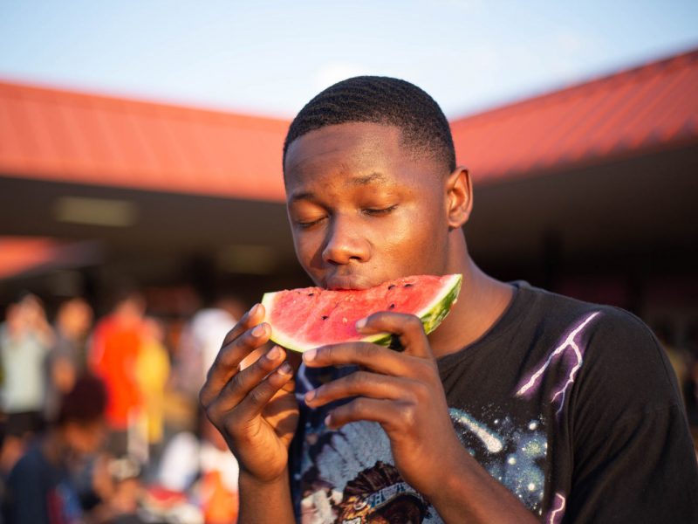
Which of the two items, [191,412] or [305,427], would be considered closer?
[305,427]

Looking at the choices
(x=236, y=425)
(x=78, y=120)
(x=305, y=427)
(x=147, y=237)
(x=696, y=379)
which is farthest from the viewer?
(x=147, y=237)

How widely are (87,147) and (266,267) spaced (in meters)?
11.3

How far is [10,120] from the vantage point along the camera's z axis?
29.6 feet

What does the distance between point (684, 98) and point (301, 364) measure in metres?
6.62

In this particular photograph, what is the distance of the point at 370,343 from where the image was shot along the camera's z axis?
53.9 inches

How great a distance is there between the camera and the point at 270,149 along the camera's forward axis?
1067cm

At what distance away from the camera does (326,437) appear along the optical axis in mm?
2053

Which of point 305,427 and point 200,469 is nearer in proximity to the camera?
point 305,427

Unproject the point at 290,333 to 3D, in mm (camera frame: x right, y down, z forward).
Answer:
(-145, 177, 1860)

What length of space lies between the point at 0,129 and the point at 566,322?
867cm

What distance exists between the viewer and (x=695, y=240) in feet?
47.5

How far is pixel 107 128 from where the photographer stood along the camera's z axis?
9546 millimetres

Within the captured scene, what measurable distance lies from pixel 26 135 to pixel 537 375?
8.66 m

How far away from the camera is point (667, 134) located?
7.37m

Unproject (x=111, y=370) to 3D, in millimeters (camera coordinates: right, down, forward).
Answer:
(-3107, 1420, 9749)

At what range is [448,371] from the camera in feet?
6.20

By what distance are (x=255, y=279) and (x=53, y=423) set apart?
17564 mm

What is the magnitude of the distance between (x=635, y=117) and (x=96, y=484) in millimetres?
6344

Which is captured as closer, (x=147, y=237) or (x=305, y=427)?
(x=305, y=427)

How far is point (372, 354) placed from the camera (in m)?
1.35

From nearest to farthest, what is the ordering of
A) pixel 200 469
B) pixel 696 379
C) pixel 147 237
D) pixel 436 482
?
pixel 436 482, pixel 200 469, pixel 696 379, pixel 147 237

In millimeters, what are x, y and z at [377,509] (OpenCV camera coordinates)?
(72, 625, 1883)
